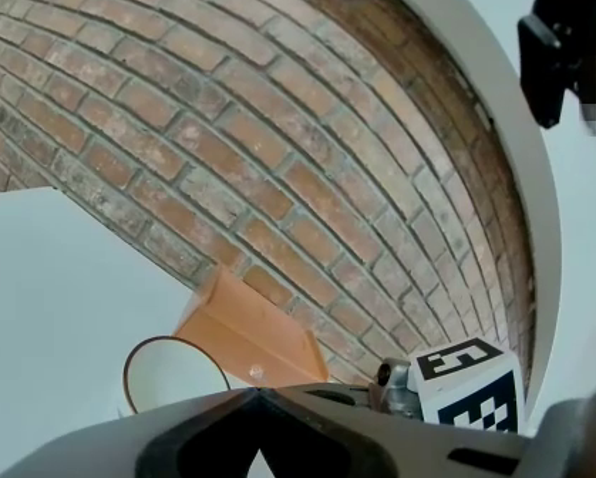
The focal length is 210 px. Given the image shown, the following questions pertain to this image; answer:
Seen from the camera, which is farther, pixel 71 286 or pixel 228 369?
pixel 228 369

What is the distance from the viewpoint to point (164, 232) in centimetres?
31.8

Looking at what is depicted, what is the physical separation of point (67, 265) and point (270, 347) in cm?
28.8

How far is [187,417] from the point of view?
0.05 meters

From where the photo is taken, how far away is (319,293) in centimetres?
40.4

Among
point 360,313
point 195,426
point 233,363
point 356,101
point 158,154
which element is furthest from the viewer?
point 360,313

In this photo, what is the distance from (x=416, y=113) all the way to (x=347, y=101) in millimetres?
135

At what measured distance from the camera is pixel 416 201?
40.7cm

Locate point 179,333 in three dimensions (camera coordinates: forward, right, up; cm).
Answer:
(21.8, -14.3, -11.3)

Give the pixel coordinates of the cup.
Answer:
(172, 376)

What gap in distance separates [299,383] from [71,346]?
29.2 centimetres

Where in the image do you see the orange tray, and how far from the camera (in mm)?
(246, 336), 242 mm

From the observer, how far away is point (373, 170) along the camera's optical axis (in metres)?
0.38

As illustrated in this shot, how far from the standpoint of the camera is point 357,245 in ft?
1.31

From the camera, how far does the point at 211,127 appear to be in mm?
306

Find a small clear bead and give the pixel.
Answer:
(253, 373)

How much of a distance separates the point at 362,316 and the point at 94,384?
1.507 ft

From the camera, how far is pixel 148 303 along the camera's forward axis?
0.24 m

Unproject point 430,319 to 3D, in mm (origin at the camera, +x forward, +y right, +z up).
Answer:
(489, 338, -183)

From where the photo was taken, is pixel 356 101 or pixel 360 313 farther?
pixel 360 313
